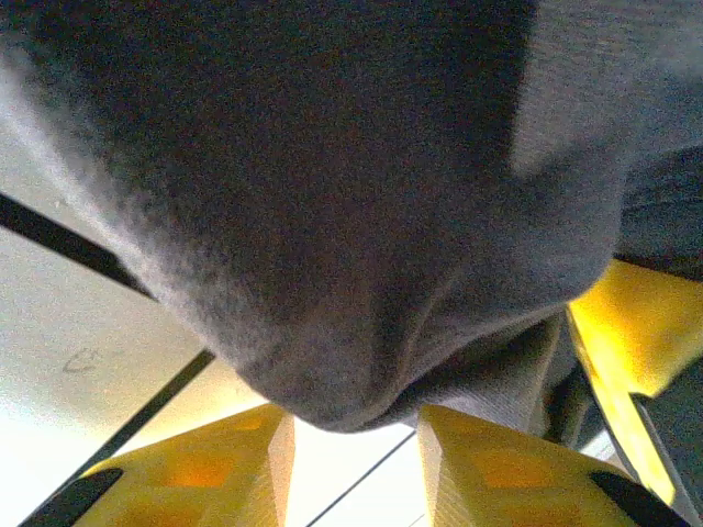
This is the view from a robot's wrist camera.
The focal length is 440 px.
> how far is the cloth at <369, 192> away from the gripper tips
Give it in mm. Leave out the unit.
51
